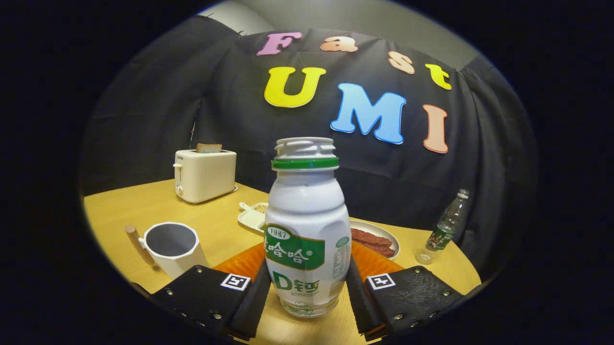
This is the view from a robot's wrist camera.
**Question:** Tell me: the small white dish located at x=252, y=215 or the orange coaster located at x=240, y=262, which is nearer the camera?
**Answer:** Pretty sure it's the orange coaster.

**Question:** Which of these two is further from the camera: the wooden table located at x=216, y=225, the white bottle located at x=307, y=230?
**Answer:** The wooden table sits farther back.

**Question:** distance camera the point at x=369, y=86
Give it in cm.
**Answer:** It's 62.2 centimetres away.

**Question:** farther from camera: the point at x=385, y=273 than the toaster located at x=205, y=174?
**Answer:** No.

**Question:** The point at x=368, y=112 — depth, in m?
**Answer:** Close to 0.644 metres.

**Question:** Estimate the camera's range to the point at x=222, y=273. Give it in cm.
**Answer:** Its depth is about 6.7 centimetres.

